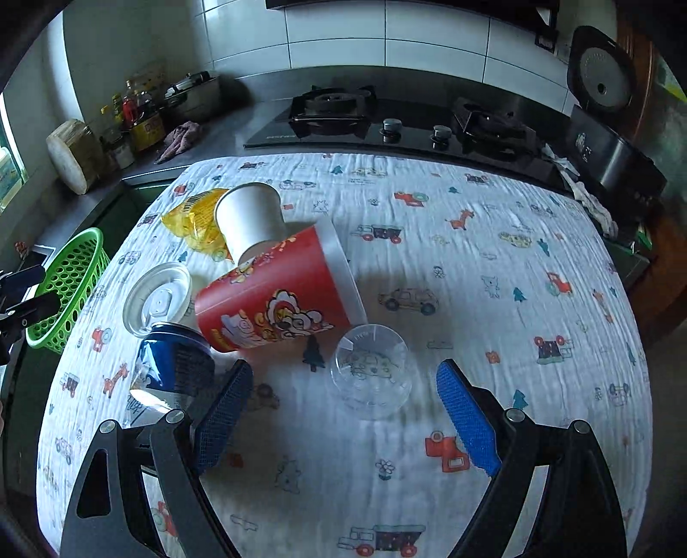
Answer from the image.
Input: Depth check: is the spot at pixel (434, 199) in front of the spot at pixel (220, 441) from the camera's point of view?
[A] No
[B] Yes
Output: A
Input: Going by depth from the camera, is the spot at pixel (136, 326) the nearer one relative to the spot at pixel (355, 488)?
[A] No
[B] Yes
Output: A
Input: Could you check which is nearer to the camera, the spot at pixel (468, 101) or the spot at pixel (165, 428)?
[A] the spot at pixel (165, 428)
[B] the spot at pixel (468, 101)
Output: A
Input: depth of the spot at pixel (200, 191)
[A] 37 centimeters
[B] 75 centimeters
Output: A
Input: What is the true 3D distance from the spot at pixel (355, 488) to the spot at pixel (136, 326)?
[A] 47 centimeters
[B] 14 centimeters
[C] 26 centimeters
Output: C
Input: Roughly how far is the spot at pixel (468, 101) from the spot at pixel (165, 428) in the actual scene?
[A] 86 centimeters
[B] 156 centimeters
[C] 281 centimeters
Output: A
